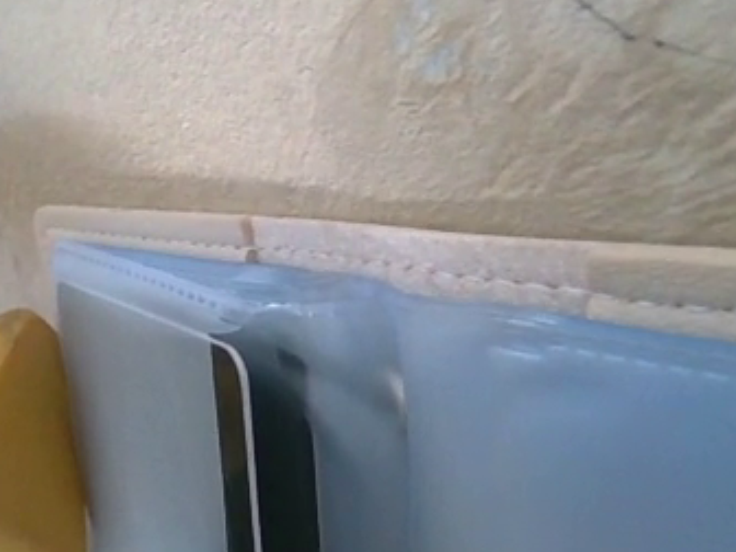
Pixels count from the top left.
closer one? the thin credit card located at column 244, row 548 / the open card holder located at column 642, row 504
open card holder
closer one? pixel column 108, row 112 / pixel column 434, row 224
pixel column 434, row 224
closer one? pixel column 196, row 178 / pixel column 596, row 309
pixel column 596, row 309
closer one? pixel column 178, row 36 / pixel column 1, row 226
pixel column 178, row 36
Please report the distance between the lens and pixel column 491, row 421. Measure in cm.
7.2
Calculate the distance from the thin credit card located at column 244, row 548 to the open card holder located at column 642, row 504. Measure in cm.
4.4
